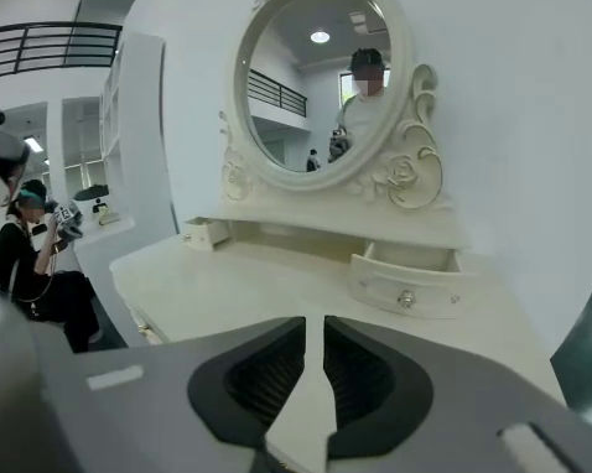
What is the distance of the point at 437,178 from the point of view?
32.2cm

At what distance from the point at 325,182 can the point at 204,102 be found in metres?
0.638

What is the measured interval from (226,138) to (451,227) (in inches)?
28.13

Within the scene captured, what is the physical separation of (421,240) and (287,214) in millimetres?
314

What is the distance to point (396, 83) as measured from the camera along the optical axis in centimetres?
28.9

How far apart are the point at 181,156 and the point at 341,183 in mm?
872

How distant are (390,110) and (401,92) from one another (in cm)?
4.7

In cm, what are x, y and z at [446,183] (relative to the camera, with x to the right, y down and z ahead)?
(32.4, -11.5, 32.3)

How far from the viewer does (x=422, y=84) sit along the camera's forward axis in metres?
0.270

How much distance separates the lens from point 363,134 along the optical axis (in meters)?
0.371

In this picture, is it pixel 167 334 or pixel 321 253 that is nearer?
pixel 167 334

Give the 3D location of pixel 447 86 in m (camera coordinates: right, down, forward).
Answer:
(0.307, -0.316, 0.249)

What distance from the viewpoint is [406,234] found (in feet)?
0.960

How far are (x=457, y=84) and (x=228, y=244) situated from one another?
708mm

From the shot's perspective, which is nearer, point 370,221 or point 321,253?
point 370,221

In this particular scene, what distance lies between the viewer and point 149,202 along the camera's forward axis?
99.1 cm

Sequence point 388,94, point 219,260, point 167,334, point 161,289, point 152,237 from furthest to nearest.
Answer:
point 152,237, point 219,260, point 161,289, point 388,94, point 167,334

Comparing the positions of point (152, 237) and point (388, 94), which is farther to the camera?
point (152, 237)

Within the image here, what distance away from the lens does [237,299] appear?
1.094 feet

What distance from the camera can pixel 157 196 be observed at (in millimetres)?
1027

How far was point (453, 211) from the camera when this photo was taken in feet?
1.082

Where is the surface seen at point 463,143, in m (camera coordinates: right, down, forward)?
(0.346, -0.197, 0.276)

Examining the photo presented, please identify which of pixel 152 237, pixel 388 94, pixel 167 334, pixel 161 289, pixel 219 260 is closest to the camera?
pixel 167 334
